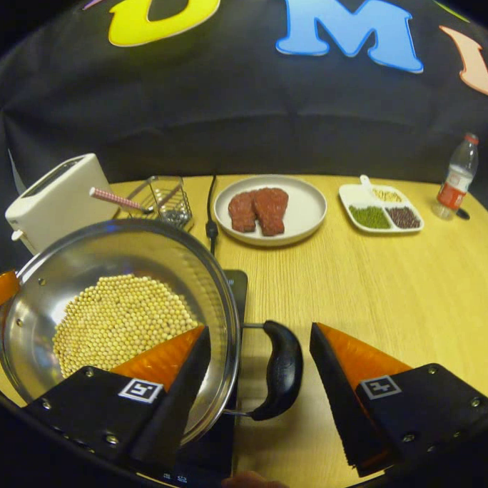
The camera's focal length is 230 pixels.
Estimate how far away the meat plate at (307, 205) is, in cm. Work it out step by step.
Real span ≈ 20.9 cm
Edge pixels: (212, 210), (326, 210)
Span in pixels = 326 - 212 = 114 px
Distance = focal length * real span / span in pixels = 230 * 20.9 / 114 = 42.2 cm
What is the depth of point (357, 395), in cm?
6.5
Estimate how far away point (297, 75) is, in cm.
36.4
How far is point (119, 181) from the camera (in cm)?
55.4
